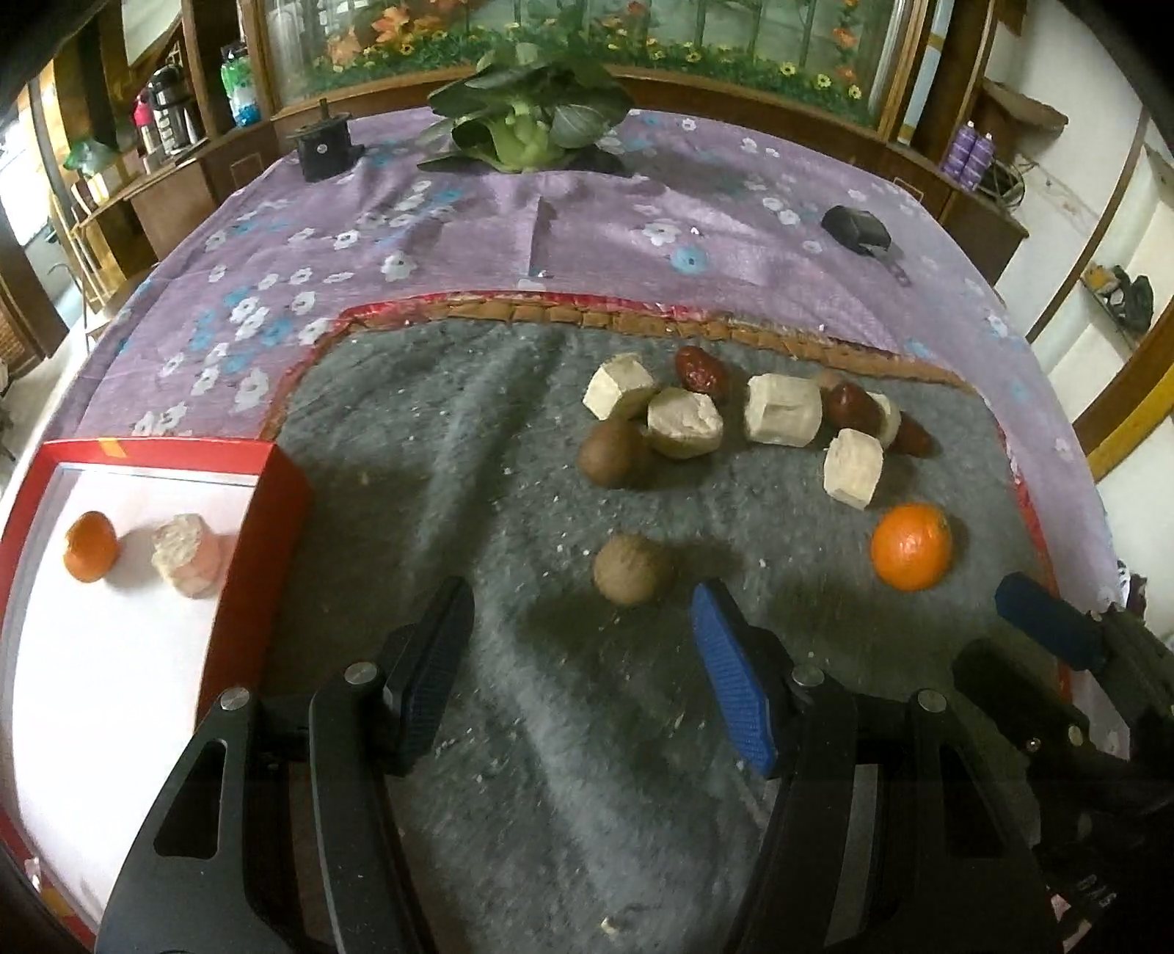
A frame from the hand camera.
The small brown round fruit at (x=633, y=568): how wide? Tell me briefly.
roughly 2.1 centimeters
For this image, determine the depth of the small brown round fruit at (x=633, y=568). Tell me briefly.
Looks like 12.6 centimeters.
